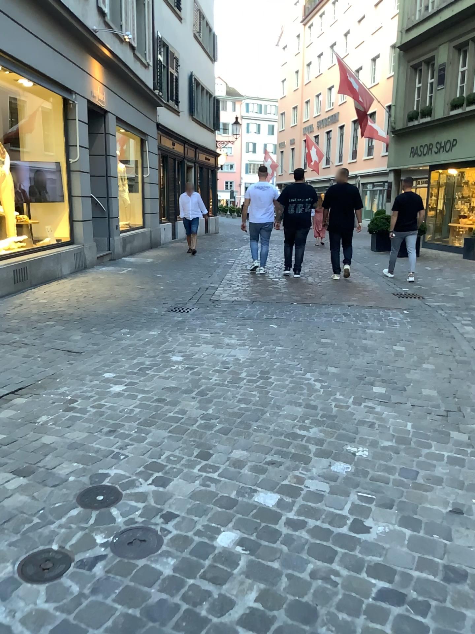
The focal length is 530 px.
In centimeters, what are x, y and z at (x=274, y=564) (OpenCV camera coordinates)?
(13, 86, 179)

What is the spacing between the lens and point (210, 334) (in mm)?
4734

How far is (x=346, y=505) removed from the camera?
2.16m

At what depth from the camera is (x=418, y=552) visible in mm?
1888

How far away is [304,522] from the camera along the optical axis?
2.03 m

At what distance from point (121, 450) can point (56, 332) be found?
2579 mm

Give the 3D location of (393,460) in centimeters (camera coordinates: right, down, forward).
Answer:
(76, 73, 255)

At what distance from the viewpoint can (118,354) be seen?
4.18m

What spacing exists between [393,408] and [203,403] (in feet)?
3.81

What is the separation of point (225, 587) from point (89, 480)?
87 centimetres

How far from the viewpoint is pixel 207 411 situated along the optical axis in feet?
10.1

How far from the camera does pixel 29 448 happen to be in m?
2.59

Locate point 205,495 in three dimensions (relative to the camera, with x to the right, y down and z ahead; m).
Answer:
(-0.13, 0.77, 2.19)

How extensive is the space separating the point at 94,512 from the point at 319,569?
2.92ft

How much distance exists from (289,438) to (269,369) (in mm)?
1119

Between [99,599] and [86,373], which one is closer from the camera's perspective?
[99,599]

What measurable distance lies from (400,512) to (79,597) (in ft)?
4.11

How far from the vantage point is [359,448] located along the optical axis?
2.67m

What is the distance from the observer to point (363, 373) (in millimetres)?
3826
